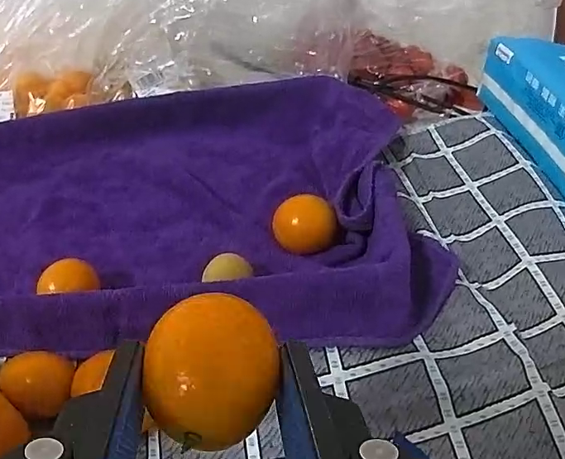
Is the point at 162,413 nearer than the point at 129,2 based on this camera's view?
Yes

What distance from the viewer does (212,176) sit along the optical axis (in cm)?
34.3

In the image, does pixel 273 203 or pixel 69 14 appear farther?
pixel 69 14

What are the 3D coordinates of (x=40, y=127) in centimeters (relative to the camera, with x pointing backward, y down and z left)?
(-37.1, -8.2, 19.2)

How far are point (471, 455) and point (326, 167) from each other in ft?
0.638

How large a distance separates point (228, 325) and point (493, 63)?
1.086 ft

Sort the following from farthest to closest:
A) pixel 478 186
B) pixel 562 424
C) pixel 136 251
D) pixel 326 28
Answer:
pixel 326 28 > pixel 478 186 > pixel 136 251 > pixel 562 424

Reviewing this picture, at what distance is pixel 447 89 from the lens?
0.405 metres

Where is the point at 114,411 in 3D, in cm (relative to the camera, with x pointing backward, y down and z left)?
(-8.5, 3.3, 3.0)

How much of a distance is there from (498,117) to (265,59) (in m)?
0.188

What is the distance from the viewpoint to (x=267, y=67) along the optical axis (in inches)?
15.67

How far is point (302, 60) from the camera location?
394 millimetres

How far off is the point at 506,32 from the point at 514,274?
0.312m

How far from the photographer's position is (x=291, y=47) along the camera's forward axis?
38.5cm

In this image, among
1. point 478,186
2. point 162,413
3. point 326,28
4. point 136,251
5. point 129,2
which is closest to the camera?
point 162,413

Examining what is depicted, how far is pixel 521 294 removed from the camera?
24.8 cm

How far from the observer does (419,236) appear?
0.279 metres

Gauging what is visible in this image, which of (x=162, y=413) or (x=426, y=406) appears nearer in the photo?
(x=162, y=413)

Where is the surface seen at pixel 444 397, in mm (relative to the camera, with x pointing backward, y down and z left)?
(-206, 72, -72)

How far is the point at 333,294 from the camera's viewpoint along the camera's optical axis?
0.225 m

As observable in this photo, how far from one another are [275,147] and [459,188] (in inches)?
5.24

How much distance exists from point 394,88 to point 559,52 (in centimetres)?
14.0

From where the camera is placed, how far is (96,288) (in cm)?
24.5
